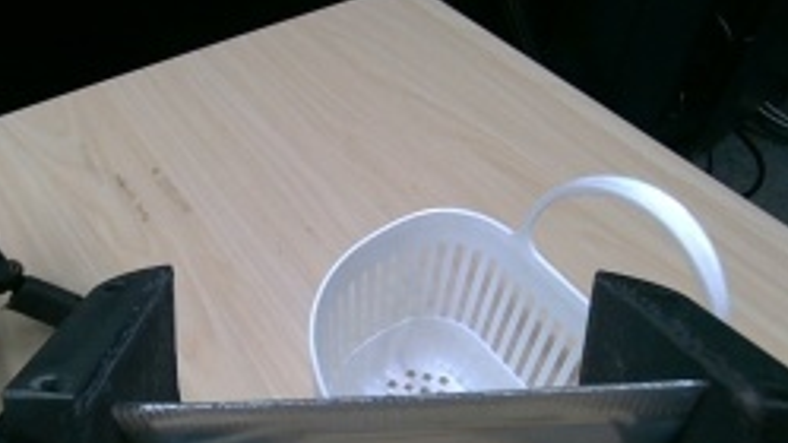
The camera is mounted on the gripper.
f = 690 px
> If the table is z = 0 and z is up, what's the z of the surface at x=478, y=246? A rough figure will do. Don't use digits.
Nine centimetres.
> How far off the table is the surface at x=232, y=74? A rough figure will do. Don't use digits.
Zero centimetres.
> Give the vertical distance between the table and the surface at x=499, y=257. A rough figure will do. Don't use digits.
Nine centimetres.
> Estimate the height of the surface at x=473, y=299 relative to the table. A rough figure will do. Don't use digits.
Five centimetres.
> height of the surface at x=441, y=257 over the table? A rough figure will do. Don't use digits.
Eight centimetres.
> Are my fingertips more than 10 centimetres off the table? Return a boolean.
True.
